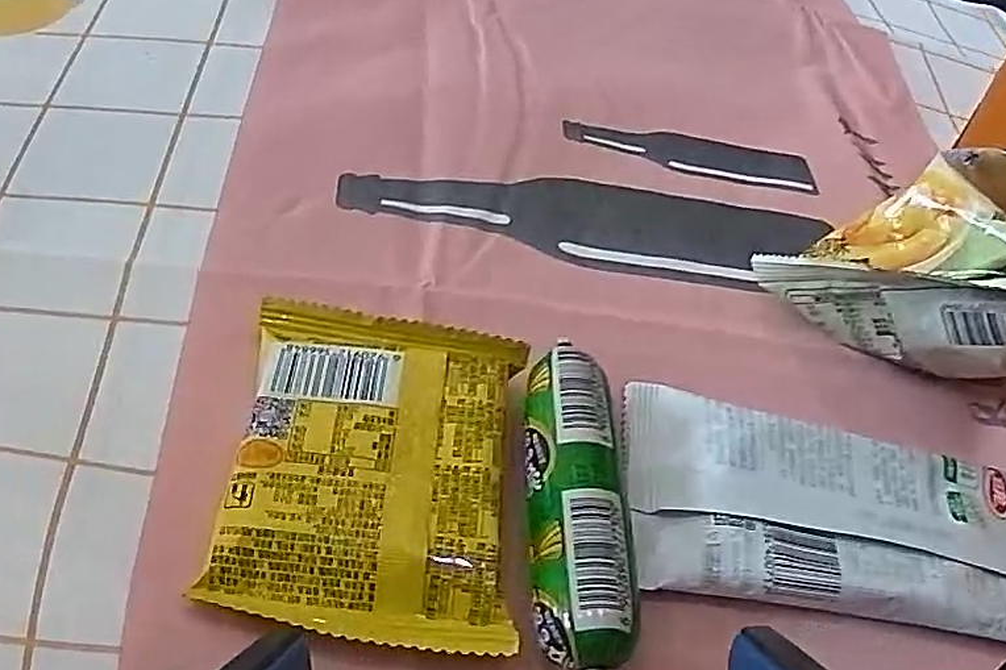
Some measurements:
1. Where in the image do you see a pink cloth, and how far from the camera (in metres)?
column 515, row 62, 0.37 m
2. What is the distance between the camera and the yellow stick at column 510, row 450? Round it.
no yellow stick visible
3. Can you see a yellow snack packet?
yes
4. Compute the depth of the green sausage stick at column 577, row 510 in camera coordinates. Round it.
approx. 0.22 m
